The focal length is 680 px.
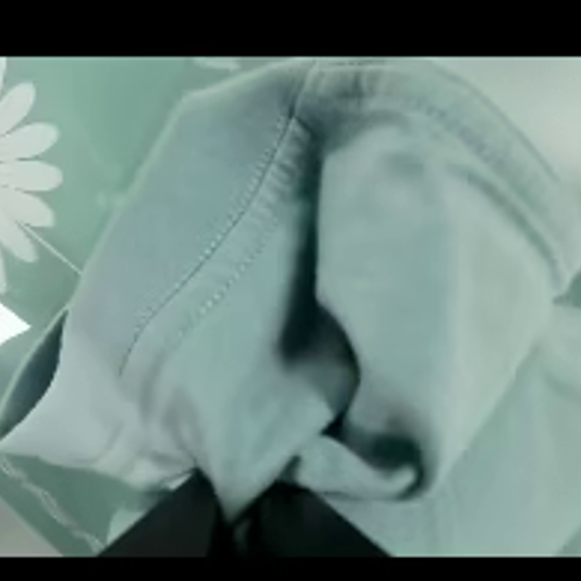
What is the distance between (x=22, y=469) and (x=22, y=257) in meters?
0.124

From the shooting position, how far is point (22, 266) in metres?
0.359

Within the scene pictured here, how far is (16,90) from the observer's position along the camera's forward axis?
1.142ft

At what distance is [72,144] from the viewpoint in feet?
1.120

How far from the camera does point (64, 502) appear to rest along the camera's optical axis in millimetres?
373

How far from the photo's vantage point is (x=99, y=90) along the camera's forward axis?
33.4 centimetres

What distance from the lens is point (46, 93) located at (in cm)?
34.3

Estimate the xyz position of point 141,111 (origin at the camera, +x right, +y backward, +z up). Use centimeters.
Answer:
(-7.1, -32.7, 8.5)

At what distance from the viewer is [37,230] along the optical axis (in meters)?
0.353

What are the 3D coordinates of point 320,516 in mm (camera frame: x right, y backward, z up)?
(7, -148, -50)

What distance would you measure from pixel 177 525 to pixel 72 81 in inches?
10.37

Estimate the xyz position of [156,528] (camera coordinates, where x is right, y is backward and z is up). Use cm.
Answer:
(-2.8, -13.7, -5.0)

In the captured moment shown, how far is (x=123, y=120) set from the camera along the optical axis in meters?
0.331

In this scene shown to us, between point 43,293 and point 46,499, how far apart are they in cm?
12.1

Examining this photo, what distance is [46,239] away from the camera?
0.352 metres
